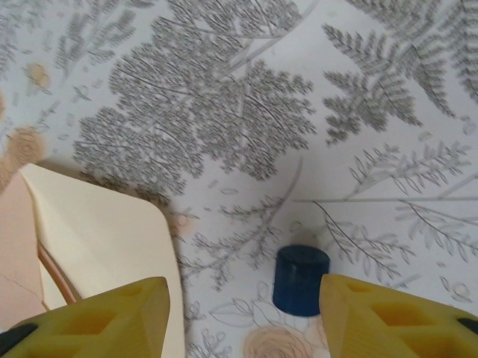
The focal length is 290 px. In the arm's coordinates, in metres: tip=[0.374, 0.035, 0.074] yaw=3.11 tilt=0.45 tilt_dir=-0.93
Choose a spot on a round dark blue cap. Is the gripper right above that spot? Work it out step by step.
Round dark blue cap: pixel (301, 280)
Going straight down, the gripper lands at: (277, 237)
Offset right in the image ≈ 0.014 m
Offset up in the image ≈ -0.014 m
Image right, in the arm's axes = (cos(yaw), sin(yaw)) = (cos(3.11), sin(3.11)) = (-1.000, 0.032)
Image up, in the arm's axes = (-sin(yaw), cos(yaw)) = (-0.032, -1.000)
Move = offset right × image right + offset up × image up = 0.014 × (-1.000, 0.032) + (-0.014) × (-0.032, -1.000) = (-0.014, 0.014) m
Target = tip + move = (0.374, 0.035) + (-0.014, 0.014) = (0.360, 0.049) m
Distance to move = √((-0.014)² + 0.014²) = 0.01980 m
Lined up (within 0.02 m)? 0.01980 < 0.02, so yes
